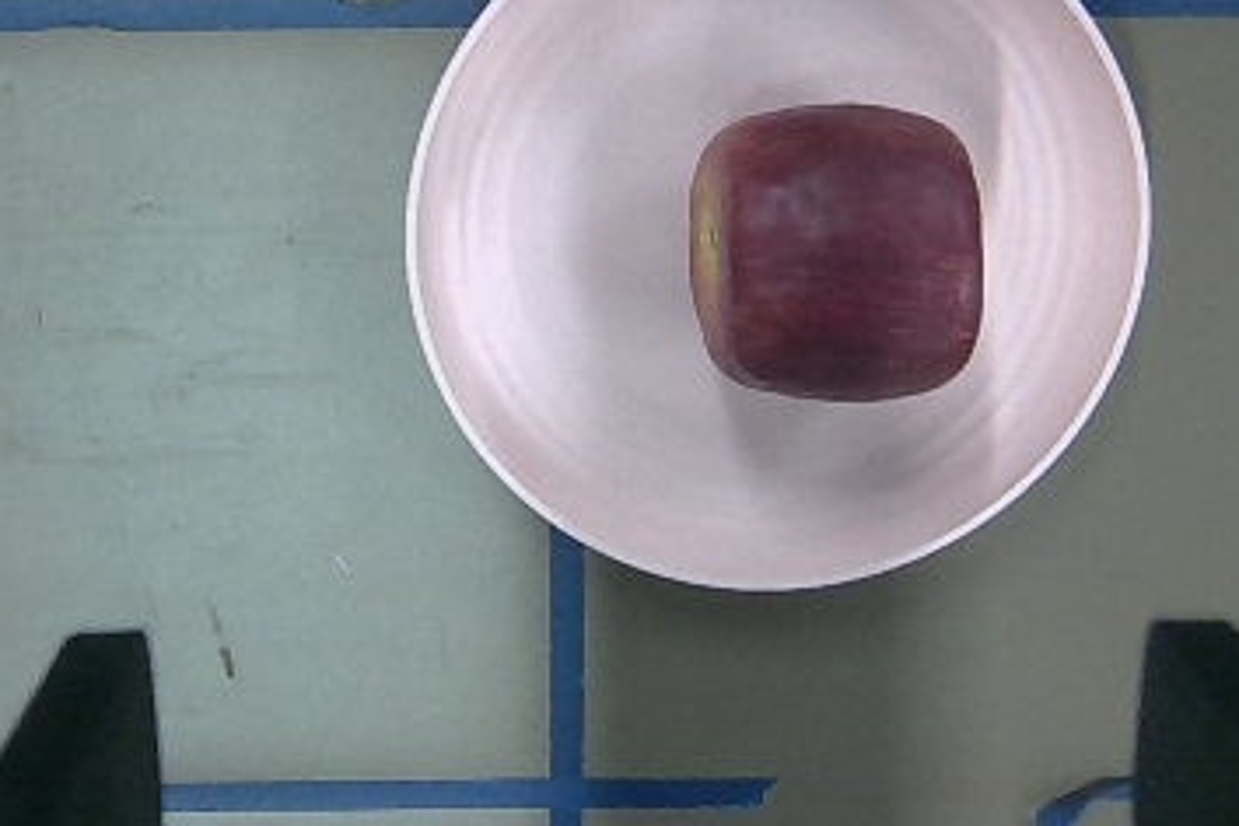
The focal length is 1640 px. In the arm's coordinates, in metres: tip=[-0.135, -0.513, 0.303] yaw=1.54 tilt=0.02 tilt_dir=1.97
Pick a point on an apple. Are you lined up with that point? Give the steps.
Apple: pixel (834, 215)
Where the gripper would land: (574, 196)
Error right in the image ≈ 0.059 m
Error up in the image ≈ 0.006 m
Image right, in the arm's axes = (cos(yaw), sin(yaw)) = (cos(1.54), sin(1.54)) = (0.031, 1.000)
Image up, in the arm's axes = (-sin(yaw), cos(yaw)) = (-1.000, 0.031)
Move = error right × image right + error up × image up = 0.059 × (0.031, 1.000) + 0.006 × (-1.000, 0.031) = (-0.004, 0.059) m
Target = tip + move = (-0.135, -0.513) + (-0.004, 0.059) = (-0.139, -0.454) m
Length of the move = √((-0.004)² + 0.059²) = 0.059 m
Lined up (within 0.02 m)? 0.059 ≥ 0.02, so no
